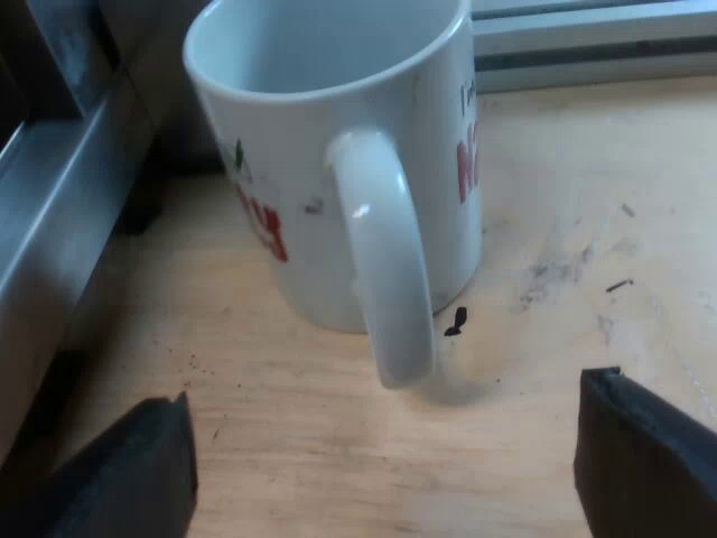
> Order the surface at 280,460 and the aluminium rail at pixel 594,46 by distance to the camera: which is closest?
It looks like the surface at 280,460 is nearer.
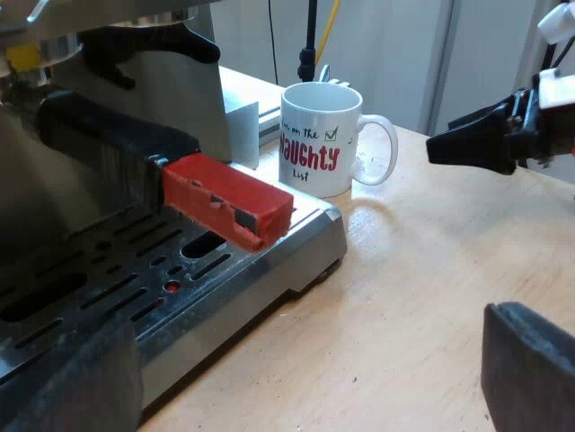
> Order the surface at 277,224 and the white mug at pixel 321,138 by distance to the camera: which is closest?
It looks like the surface at 277,224 is nearer.
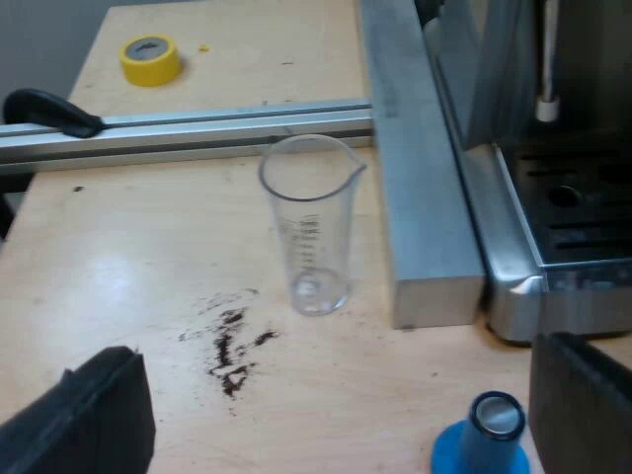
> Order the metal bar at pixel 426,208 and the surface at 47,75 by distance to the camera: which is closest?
It looks like the metal bar at pixel 426,208 is nearer.
